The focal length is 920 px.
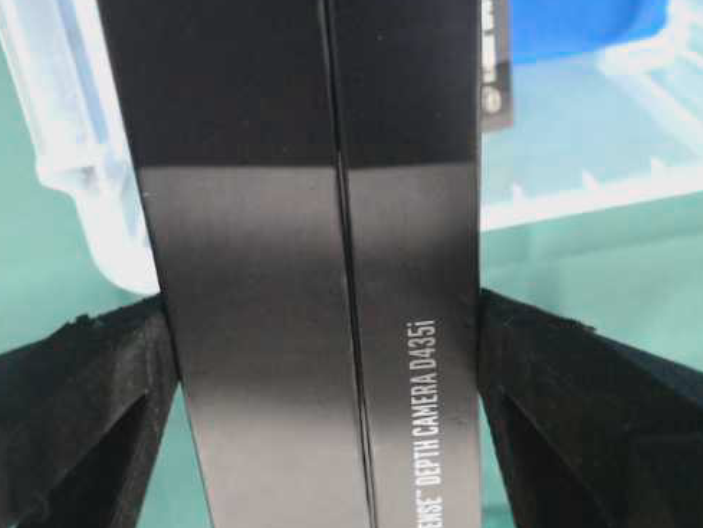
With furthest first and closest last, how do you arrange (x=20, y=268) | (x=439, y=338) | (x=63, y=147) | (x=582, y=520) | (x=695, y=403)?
(x=20, y=268) → (x=63, y=147) → (x=439, y=338) → (x=582, y=520) → (x=695, y=403)

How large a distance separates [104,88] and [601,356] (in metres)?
0.290

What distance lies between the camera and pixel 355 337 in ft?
0.496

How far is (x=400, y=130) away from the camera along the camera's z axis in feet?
0.434

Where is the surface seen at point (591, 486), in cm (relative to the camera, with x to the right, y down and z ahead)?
(2.9, 2.7, 11.0)

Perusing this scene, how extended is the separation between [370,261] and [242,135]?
1.13 inches

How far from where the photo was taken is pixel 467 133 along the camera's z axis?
0.133 metres

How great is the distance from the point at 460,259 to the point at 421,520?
2.18 inches

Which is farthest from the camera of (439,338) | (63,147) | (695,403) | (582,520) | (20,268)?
(20,268)

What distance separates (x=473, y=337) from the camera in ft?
0.499

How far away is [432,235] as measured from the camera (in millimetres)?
142

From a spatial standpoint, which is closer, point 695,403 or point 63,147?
point 695,403

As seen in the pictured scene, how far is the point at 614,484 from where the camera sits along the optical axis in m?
0.103

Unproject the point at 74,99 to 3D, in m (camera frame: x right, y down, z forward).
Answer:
(-0.102, -0.060, 0.334)

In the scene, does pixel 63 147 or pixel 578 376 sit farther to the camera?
pixel 63 147

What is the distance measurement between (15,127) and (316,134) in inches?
15.63

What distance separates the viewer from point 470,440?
16.2 centimetres

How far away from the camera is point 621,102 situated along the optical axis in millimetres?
468

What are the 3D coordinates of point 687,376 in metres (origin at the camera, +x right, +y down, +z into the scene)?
(0.041, 0.014, 0.114)

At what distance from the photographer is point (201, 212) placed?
0.454 feet

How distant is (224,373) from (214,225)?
28 mm

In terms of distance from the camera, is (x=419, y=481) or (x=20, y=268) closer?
(x=419, y=481)

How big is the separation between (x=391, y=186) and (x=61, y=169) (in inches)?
9.40
